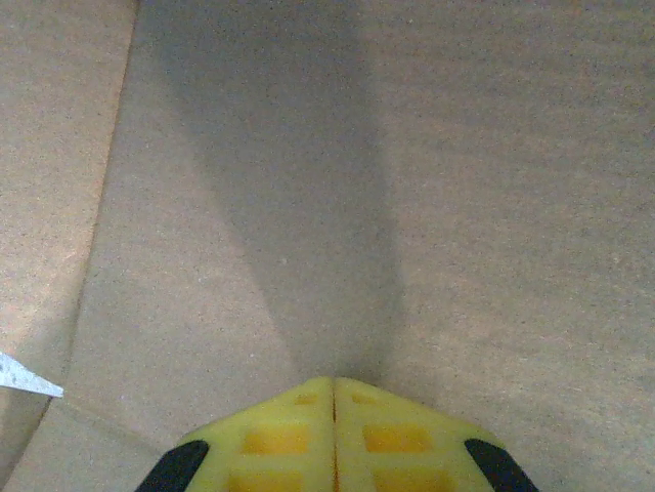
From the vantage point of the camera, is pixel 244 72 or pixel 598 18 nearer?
pixel 598 18

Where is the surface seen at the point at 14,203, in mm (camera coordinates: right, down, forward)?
(-105, -16, 133)

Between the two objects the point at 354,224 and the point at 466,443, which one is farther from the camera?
the point at 354,224

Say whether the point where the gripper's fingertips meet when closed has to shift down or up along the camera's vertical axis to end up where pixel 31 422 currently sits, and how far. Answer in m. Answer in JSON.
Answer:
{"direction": "down", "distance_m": 0.022}

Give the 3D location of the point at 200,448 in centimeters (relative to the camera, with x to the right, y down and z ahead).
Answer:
(-2.0, 3.0, 6.1)

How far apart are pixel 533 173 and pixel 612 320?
3.4 centimetres

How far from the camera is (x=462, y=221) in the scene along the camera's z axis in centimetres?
8.9

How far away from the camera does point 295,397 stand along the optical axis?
0.260 feet

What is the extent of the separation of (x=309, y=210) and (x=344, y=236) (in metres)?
0.011

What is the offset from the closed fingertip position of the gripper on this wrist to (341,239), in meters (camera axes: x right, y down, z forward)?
(0.002, -0.037, 0.005)

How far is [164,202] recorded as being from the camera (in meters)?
0.114

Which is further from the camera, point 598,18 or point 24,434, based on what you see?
point 24,434

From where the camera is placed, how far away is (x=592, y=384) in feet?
0.266

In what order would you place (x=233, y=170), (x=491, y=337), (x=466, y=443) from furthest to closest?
(x=233, y=170) → (x=491, y=337) → (x=466, y=443)

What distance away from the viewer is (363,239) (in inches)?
3.78

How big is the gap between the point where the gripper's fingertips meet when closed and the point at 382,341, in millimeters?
17

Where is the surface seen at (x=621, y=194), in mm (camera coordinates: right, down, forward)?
(59, -11, 80)

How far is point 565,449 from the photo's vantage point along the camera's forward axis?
0.082 meters

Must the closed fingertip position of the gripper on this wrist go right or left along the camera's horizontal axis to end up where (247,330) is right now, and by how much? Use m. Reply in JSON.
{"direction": "left", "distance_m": 0.023}

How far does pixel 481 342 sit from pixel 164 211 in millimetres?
90

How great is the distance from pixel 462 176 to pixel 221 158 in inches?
2.45

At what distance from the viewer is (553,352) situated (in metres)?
0.083

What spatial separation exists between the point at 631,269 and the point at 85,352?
14.5cm

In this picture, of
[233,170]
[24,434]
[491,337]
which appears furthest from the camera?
[24,434]

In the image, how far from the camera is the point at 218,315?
10.8 cm

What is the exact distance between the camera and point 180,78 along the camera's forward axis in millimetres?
113

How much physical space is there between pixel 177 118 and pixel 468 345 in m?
0.097
